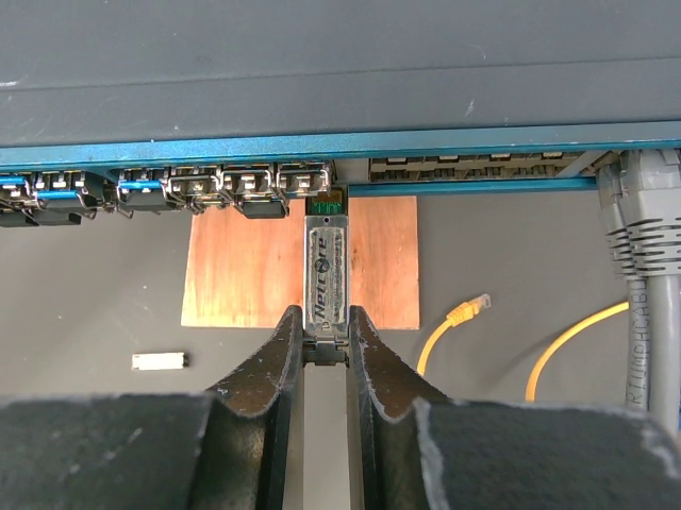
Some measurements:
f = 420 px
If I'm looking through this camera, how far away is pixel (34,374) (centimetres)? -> 40.7 cm
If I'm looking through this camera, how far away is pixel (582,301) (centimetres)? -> 36.9 cm
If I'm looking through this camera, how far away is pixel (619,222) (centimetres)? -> 11.4 cm
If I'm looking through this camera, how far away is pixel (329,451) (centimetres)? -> 36.2 cm
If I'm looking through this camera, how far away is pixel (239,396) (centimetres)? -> 7.2 cm
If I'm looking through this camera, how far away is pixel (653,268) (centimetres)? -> 10.5 cm
